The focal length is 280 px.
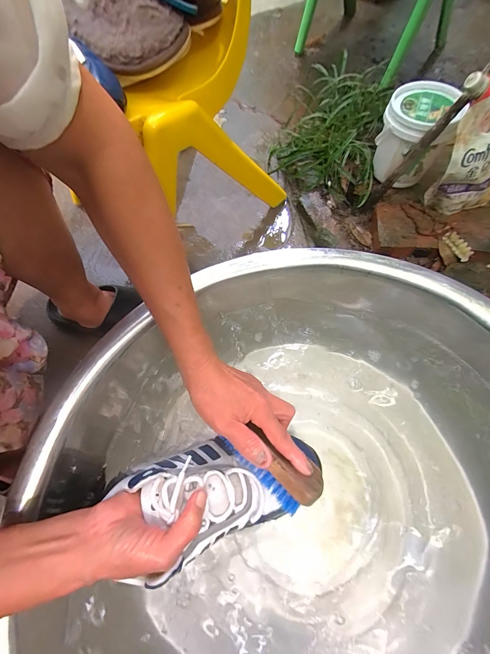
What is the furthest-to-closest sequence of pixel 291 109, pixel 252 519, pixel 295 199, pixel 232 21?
pixel 291 109
pixel 295 199
pixel 232 21
pixel 252 519

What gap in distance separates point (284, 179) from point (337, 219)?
16.1 centimetres

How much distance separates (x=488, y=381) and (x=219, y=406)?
1.204 feet

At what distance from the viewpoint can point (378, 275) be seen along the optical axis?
38.5 cm

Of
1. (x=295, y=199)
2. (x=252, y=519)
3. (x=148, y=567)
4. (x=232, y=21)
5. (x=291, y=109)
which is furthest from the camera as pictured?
(x=291, y=109)

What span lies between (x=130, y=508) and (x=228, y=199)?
69.1 cm

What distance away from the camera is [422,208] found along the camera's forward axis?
54.2 cm

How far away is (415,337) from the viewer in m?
0.411

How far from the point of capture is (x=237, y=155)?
1.482 ft

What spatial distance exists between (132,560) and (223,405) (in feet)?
0.484

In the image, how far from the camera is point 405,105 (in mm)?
476

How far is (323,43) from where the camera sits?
82.4cm

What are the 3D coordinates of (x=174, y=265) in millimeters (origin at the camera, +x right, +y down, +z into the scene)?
(-64, -56, 259)

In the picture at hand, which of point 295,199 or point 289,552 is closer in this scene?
point 289,552

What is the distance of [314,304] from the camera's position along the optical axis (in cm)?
43.9

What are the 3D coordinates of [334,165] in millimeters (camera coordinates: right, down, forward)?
(181, -326, 573)

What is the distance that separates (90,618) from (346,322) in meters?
0.473

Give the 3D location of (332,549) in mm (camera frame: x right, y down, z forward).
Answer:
(120, 306, 390)

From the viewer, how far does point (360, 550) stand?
0.388 m

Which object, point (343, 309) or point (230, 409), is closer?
point (230, 409)

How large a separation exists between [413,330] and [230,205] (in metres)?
0.554

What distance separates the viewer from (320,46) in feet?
2.729
